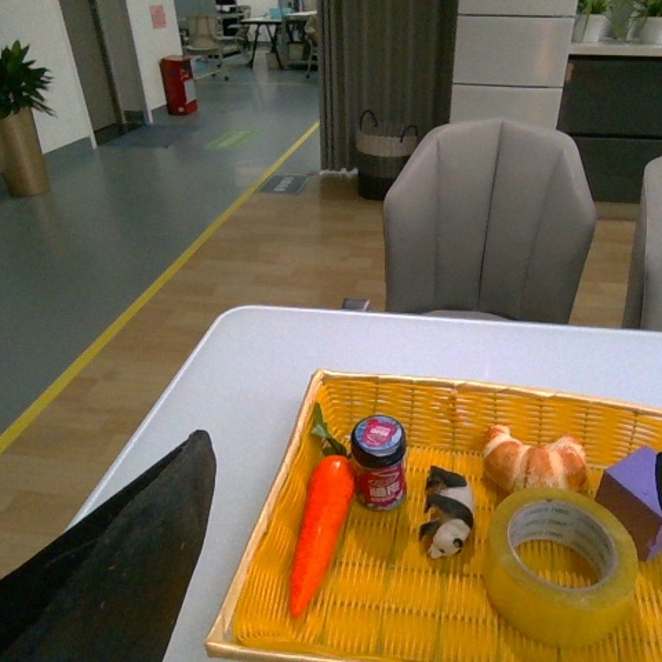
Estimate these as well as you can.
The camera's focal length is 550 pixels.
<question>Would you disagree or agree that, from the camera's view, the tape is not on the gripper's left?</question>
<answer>Agree</answer>
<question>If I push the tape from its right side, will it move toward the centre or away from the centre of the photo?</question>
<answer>Toward the centre</answer>
